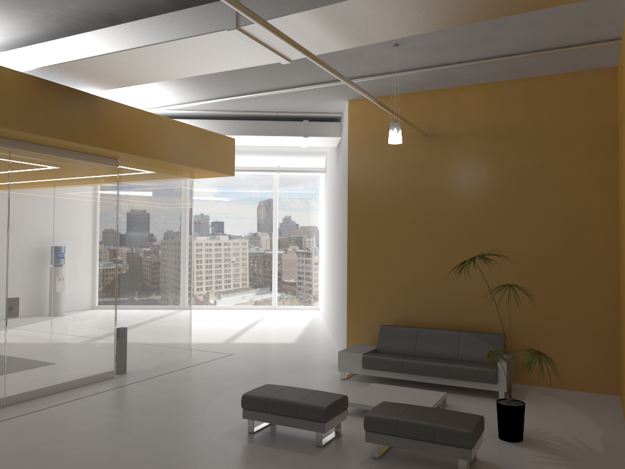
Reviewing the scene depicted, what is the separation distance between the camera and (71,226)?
7480 millimetres

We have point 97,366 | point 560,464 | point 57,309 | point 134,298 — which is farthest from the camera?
point 134,298

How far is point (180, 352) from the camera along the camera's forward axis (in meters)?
9.43

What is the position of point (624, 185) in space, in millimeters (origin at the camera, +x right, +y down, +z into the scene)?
(3540, -551, 6149)

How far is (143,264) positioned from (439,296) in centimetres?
472

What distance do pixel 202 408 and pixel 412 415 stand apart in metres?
2.81

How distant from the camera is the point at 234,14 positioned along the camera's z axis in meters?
5.02

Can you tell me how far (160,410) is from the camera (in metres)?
6.50

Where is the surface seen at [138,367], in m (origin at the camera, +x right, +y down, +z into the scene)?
(-2.75, 2.11, 8.56)

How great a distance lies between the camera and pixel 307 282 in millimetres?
17260

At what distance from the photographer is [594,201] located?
753 centimetres

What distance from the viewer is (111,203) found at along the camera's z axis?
8.09m

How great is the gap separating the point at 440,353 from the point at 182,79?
5629 mm

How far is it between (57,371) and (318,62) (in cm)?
534

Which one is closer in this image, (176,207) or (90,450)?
(90,450)

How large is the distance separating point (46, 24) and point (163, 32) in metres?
1.75

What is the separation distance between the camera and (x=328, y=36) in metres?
5.27

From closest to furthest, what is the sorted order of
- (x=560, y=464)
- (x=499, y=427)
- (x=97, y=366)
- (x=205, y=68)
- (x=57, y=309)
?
(x=560, y=464) → (x=499, y=427) → (x=205, y=68) → (x=57, y=309) → (x=97, y=366)

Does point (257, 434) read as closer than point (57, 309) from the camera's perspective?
Yes

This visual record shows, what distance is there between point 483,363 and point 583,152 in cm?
328

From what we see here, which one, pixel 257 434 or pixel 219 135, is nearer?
pixel 257 434

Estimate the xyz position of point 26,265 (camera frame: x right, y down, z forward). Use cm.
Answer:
(-364, 40, 688)

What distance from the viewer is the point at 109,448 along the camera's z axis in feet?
17.3
